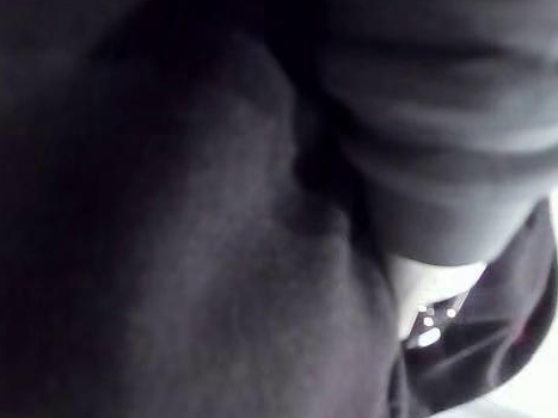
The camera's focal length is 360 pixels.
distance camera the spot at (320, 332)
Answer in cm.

5.4 centimetres

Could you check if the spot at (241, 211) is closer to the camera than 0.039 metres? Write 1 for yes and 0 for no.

0

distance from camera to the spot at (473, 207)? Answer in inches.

2.1 inches

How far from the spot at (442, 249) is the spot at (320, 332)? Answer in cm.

2.6 centimetres

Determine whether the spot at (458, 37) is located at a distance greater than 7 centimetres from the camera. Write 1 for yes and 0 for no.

0

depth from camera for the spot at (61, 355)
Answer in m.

0.038 metres

